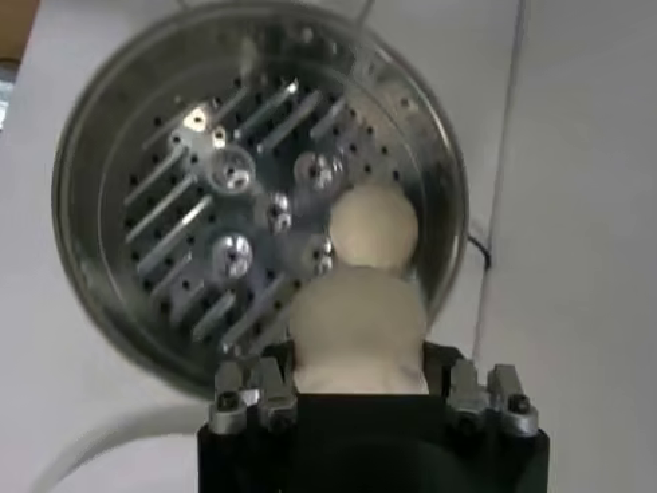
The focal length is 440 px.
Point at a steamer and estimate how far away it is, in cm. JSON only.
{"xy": [144, 148], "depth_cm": 36.7}
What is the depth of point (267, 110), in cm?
39.0
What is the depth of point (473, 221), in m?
0.578
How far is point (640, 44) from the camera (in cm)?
65.9
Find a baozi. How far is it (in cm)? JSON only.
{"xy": [370, 223], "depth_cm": 35.4}
